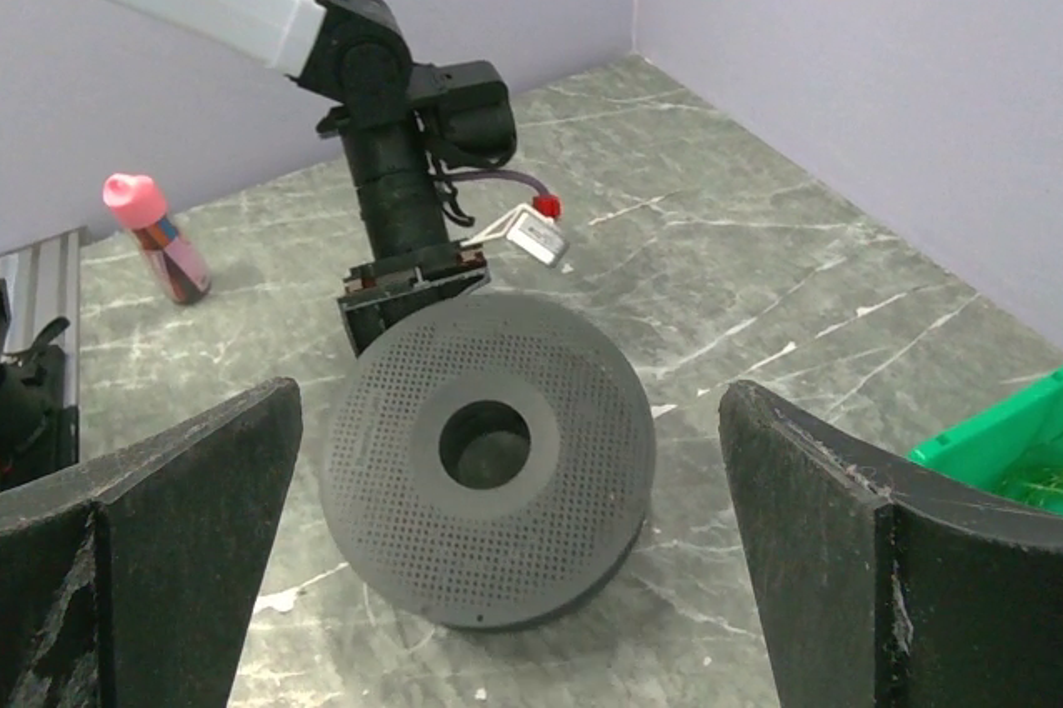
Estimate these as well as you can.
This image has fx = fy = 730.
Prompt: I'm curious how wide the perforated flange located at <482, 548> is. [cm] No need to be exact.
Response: roughly 19 centimetres

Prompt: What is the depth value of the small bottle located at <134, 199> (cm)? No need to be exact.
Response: 61 centimetres.

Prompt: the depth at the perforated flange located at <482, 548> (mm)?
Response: Roughly 390 millimetres from the viewpoint.

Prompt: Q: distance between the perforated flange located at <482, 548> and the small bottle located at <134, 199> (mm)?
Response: Straight line: 444 millimetres.

